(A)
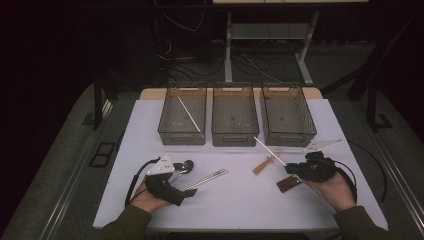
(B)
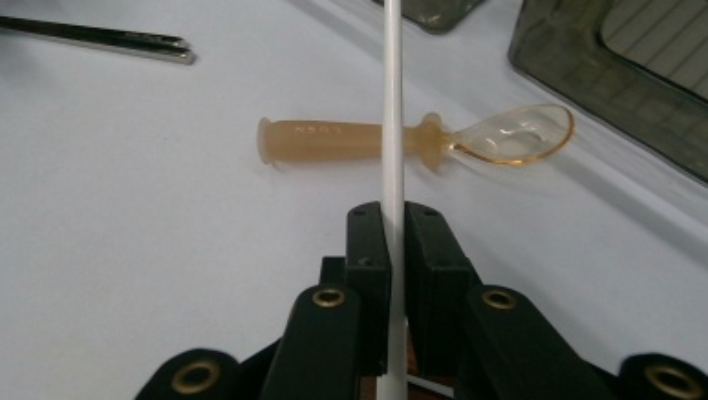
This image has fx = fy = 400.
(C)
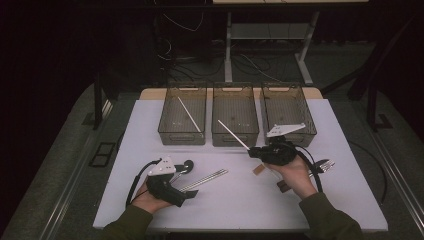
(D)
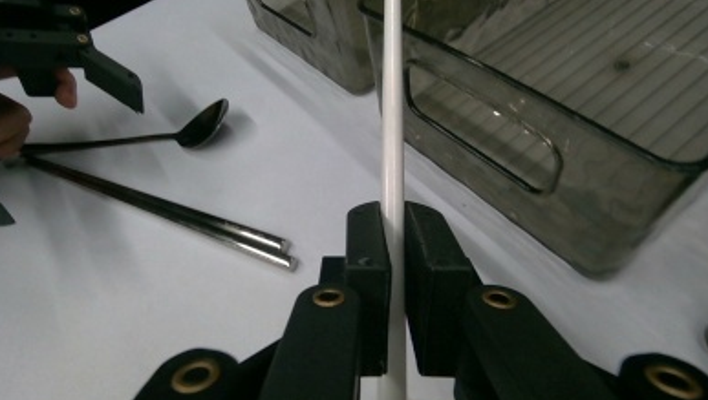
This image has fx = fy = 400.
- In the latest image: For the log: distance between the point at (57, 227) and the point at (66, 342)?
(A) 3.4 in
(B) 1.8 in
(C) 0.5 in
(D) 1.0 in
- A
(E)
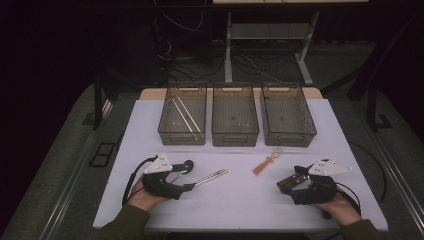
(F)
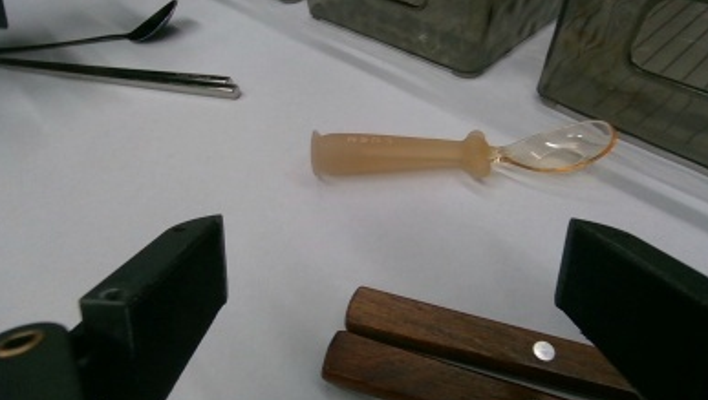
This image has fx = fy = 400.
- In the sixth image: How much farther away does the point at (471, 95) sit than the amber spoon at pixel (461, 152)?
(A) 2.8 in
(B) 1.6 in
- B
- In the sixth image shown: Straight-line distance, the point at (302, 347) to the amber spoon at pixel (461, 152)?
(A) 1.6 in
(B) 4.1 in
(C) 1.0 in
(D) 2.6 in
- B
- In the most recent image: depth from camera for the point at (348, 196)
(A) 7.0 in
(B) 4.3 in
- A
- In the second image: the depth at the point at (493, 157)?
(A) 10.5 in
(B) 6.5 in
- B
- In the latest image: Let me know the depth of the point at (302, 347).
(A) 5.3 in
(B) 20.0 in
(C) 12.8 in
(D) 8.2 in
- A
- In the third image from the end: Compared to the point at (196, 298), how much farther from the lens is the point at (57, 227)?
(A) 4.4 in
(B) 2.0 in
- B
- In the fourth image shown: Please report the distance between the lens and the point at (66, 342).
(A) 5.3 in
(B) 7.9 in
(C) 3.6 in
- B
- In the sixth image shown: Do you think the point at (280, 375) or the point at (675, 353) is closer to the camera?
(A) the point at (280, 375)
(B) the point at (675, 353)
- B
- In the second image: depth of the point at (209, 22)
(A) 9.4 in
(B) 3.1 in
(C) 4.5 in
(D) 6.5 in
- A
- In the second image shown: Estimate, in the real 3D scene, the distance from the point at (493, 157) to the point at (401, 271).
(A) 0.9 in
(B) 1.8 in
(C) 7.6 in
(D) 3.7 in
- D
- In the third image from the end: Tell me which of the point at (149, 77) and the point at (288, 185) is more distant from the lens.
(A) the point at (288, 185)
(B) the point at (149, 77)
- B
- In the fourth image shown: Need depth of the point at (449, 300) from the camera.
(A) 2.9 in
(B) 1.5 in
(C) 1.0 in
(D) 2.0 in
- A
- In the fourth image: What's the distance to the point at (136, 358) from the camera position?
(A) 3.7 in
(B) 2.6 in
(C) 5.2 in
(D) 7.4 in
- D
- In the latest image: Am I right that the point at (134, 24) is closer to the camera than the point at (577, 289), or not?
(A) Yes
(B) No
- B
